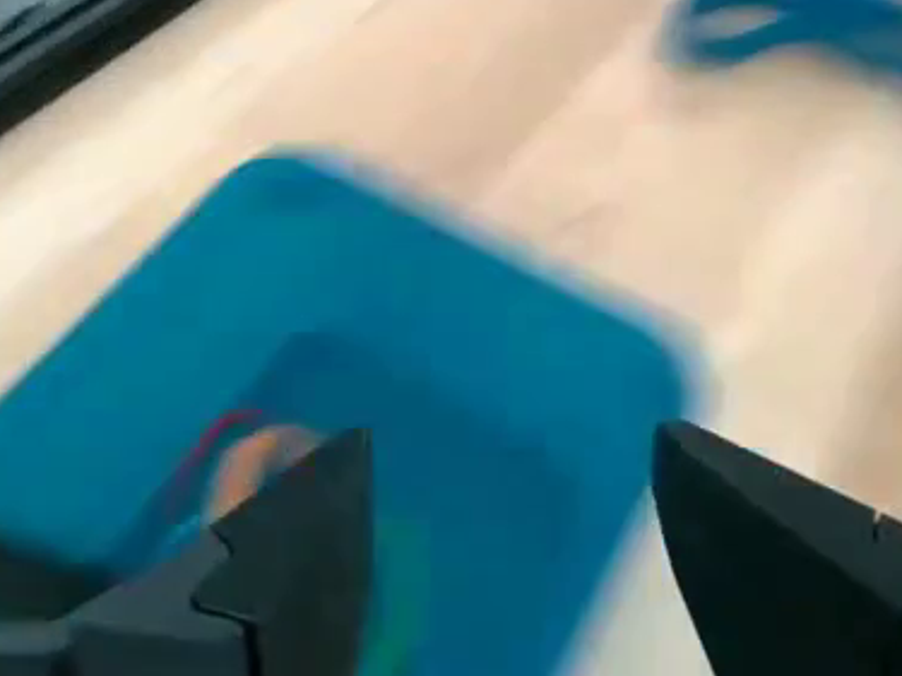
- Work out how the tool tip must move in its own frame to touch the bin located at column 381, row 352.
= 28 mm left, 39 mm down, 125 mm forward.
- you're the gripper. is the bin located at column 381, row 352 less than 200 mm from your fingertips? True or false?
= True.
